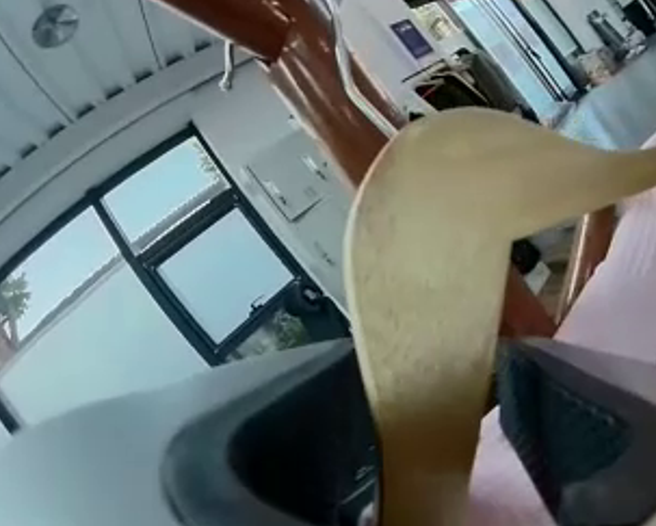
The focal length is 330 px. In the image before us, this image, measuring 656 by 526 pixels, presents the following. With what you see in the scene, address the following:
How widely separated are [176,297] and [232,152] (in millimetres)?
1224

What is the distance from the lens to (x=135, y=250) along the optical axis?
2.676m

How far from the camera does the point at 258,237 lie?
284.7 centimetres

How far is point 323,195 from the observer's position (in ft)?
6.871

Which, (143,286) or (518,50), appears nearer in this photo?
(143,286)

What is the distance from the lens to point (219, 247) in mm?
2803

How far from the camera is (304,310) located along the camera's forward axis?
69.88 inches

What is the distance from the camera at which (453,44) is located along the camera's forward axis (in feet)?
10.928

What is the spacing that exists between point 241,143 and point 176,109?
0.628 metres

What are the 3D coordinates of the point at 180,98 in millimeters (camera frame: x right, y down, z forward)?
(-1271, -1253, 2503)

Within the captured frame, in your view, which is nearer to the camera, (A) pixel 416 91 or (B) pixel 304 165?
(B) pixel 304 165

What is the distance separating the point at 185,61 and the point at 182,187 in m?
1.028

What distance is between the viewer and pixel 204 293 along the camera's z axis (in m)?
2.760

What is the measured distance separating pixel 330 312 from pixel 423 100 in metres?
2.152

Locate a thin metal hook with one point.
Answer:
(345, 63)

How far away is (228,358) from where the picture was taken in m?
2.728

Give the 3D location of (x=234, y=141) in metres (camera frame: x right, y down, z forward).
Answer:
(-0.805, -0.959, 2.662)
